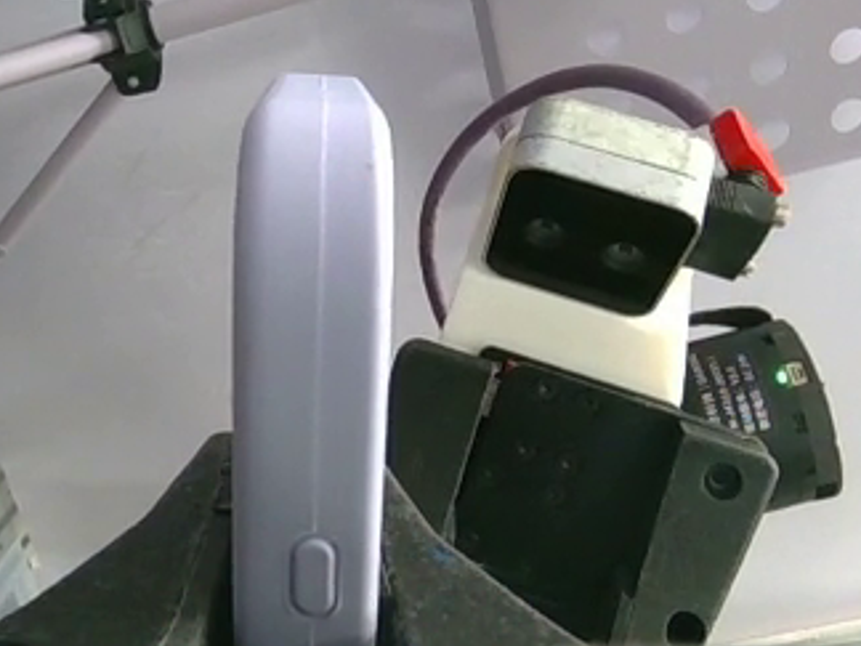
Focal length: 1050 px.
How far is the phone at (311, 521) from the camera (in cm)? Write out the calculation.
Real span: about 1.1 cm
Edges: (234, 520), (380, 522)
Span in the image = sqrt((380 - 234)^2 + (522 - 520)^2) = 146 px
Depth = focal length * real span / span in the image = 1050 * 1.1 / 146 = 7.9 cm
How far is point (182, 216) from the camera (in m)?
0.740
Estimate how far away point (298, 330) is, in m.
0.077
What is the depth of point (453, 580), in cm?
9.3
